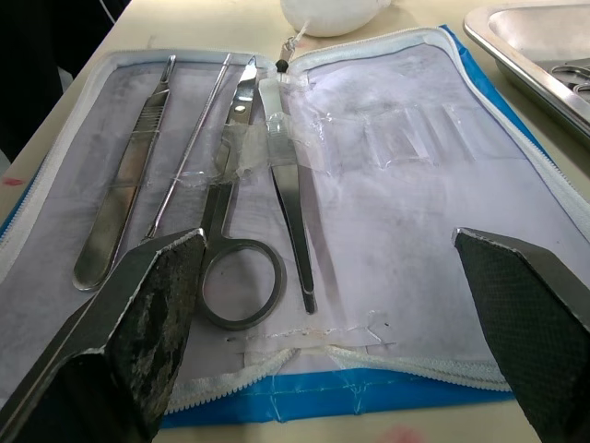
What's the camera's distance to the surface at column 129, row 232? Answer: 10.7 cm
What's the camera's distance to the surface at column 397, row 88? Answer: 15.6 cm
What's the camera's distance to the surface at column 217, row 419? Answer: 7.8 cm
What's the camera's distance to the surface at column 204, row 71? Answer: 16.8 cm
